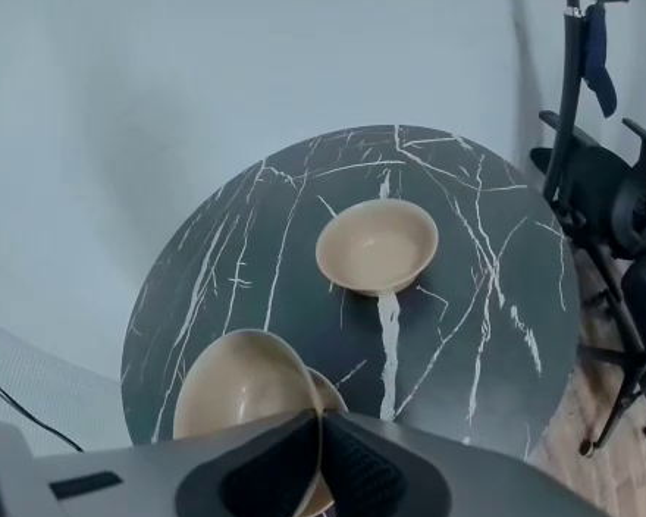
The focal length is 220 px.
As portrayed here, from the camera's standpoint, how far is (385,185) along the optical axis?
350 mm

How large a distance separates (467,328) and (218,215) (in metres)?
0.545

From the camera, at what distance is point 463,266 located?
0.218m

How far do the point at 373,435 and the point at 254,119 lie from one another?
710 millimetres

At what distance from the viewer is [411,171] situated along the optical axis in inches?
13.95

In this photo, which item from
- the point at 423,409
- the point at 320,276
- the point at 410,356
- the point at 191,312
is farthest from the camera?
the point at 191,312

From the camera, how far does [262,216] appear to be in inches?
16.66

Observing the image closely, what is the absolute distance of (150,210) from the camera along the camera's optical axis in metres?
0.626

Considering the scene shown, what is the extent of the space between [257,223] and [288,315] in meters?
0.222

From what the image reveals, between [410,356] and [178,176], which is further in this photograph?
[178,176]

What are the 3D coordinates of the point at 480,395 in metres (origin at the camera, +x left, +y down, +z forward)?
(-0.133, 0.108, 0.138)

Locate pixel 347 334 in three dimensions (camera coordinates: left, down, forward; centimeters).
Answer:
(-2.5, 7.6, 21.5)

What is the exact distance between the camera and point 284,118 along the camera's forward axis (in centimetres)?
58.5

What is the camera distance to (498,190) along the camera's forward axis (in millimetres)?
267

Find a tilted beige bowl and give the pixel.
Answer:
(232,384)

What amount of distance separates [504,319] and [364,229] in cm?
17.3

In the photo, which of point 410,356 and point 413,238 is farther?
point 413,238

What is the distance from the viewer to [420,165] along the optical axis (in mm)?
357
